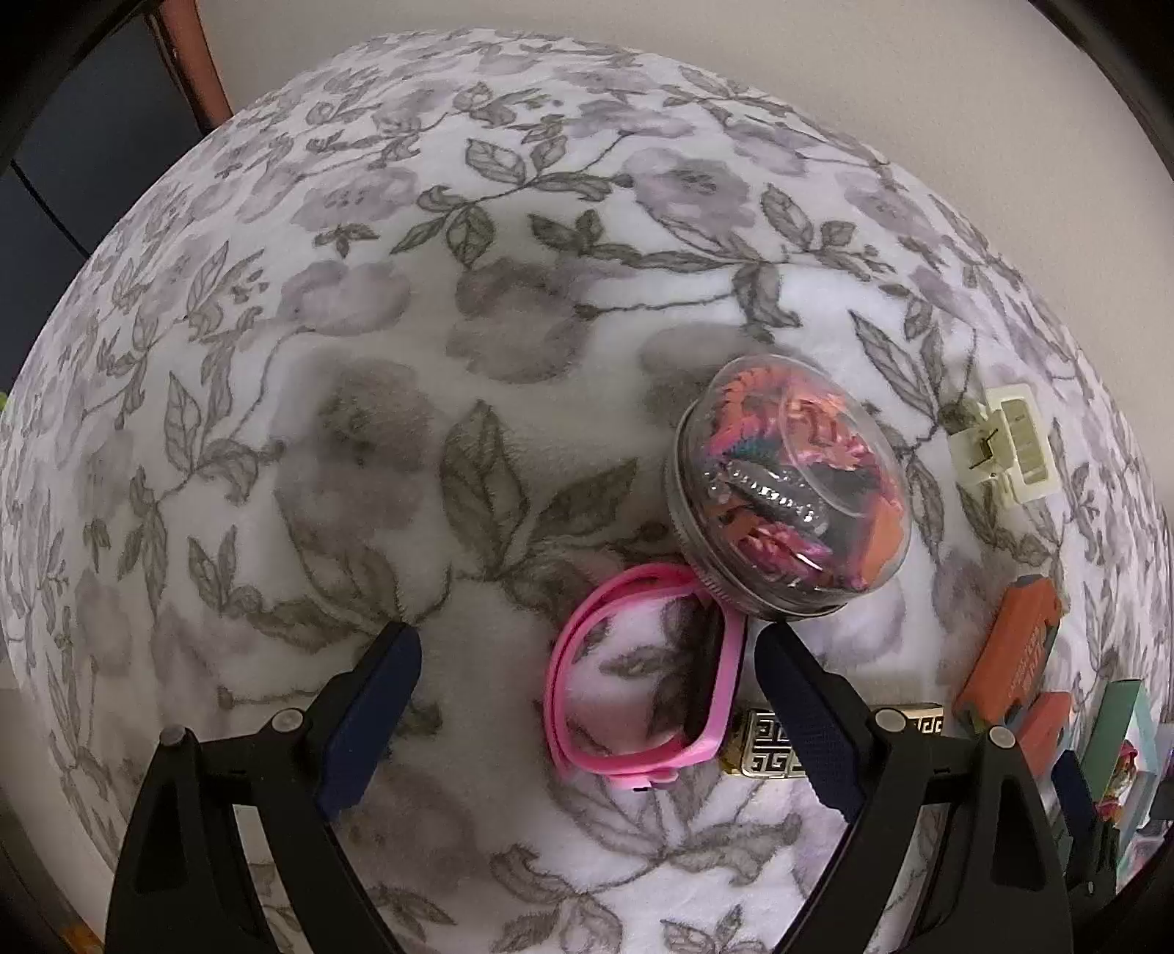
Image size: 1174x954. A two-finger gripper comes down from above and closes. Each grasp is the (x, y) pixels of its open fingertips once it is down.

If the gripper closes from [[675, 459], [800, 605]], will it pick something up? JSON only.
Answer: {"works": false, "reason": "too_narrow"}

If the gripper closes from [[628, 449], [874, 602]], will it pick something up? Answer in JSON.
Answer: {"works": true}

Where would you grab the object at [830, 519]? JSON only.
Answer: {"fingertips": [[629, 417], [837, 644]]}

